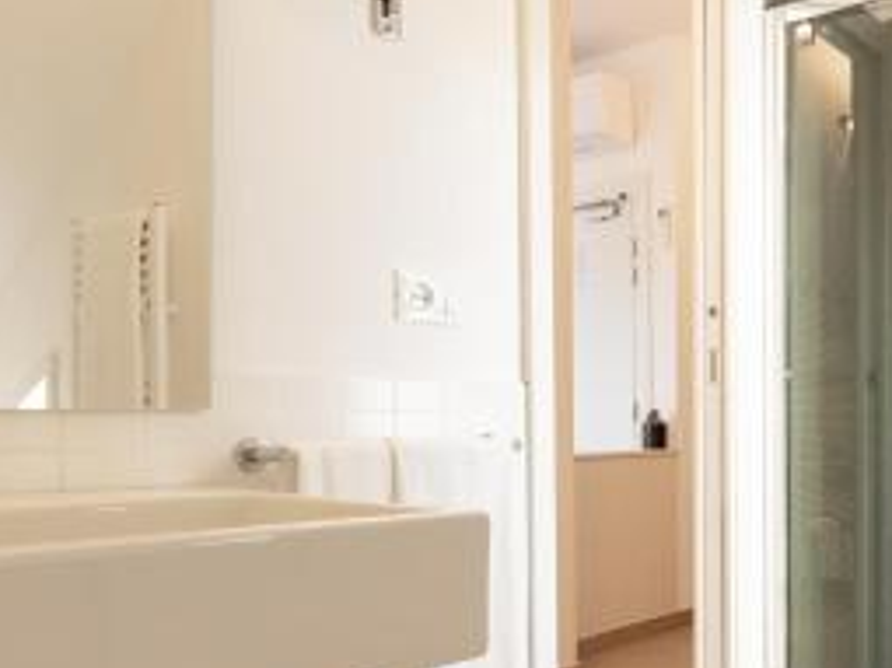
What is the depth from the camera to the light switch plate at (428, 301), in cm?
158.1
